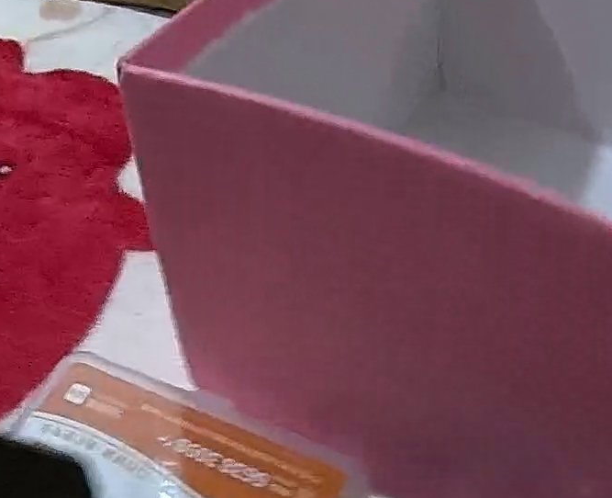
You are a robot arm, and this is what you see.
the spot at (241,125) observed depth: 11 cm
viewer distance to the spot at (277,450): 15 cm
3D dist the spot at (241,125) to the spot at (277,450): 8 cm
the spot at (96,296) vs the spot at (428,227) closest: the spot at (428,227)
